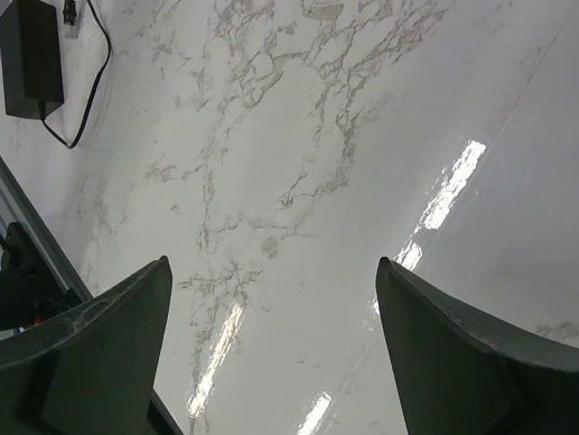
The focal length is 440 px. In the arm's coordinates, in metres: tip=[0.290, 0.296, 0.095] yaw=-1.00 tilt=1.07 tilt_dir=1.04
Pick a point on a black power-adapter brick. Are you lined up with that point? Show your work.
Black power-adapter brick: pixel (30, 56)
Where the gripper would land if lowered straight down: (384, 257)
Gap right in the image: about -0.353 m
Gap up in the image: about 0.183 m
Image right, in the arm's axes = (cos(yaw), sin(yaw)) = (cos(-1.00), sin(-1.00)) = (0.540, -0.841)
Image up, in the arm's axes = (-sin(yaw), cos(yaw)) = (0.841, 0.540)
Move = gap right * image right + gap up * image up = -0.353 * (0.540, -0.841) + 0.183 * (0.841, 0.540) = (-0.037, 0.396) m
New position = tip + move = (0.290, 0.296) + (-0.037, 0.396) = (0.253, 0.692) m
Distance to move = sqrt((-0.037)^2 + 0.396^2) = 0.398 m
Lined up (within 0.02 m)? 0.398 >= 0.02, so no
